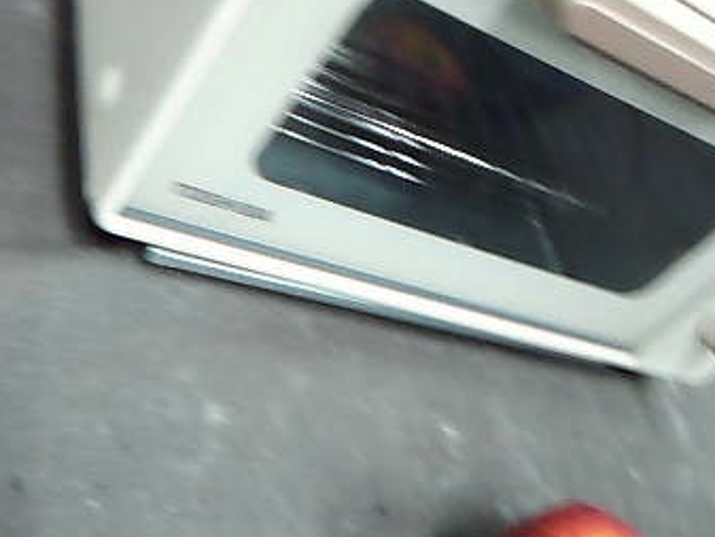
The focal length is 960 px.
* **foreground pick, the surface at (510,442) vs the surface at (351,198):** surface at (351,198)
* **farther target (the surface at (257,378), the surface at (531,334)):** surface at (531,334)
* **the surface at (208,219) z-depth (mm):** 376
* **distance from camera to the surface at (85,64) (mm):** 410
